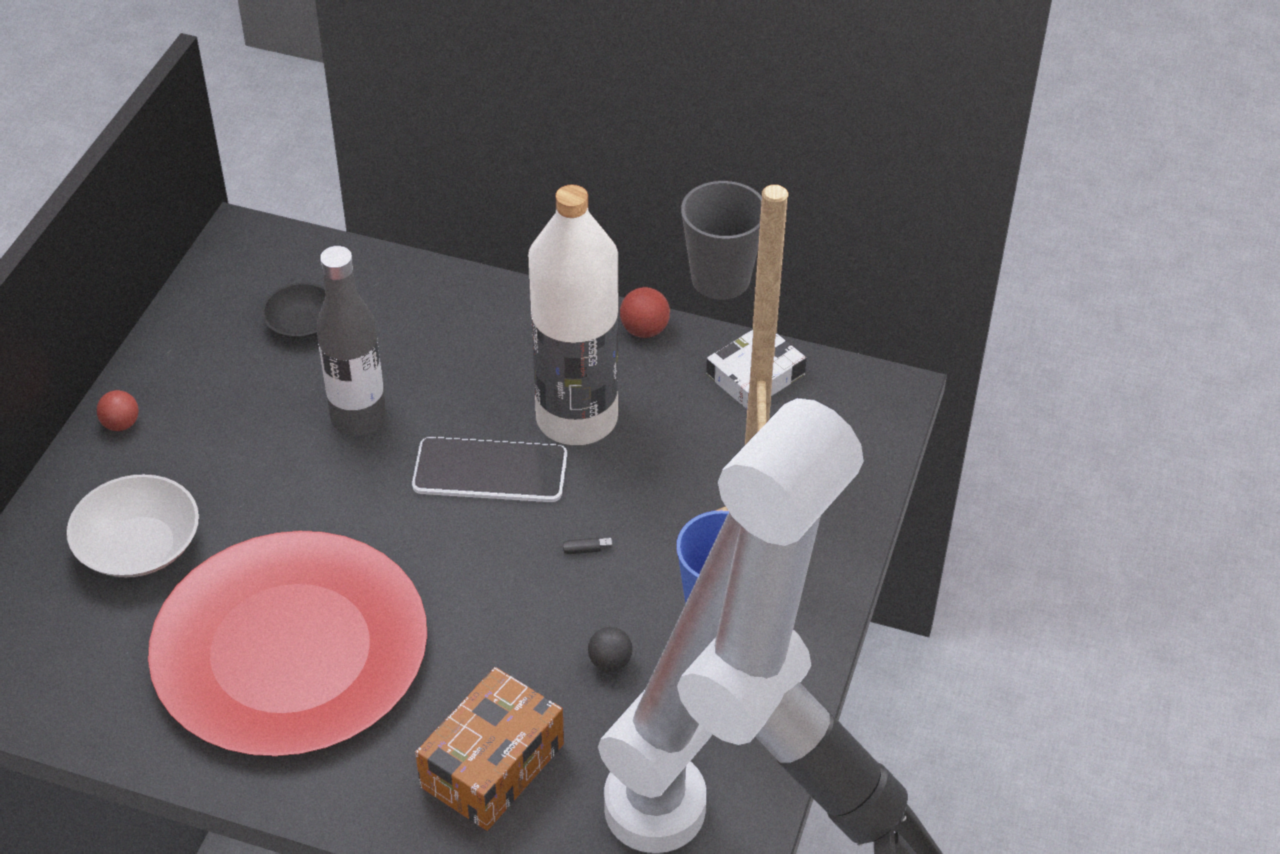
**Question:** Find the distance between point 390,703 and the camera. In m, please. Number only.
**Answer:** 1.90

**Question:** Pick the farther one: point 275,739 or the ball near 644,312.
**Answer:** ball near 644,312

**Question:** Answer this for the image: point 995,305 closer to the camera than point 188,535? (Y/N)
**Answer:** N

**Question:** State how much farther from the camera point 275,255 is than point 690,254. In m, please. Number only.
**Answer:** 0.40

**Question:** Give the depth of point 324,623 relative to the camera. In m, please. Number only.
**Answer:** 1.98

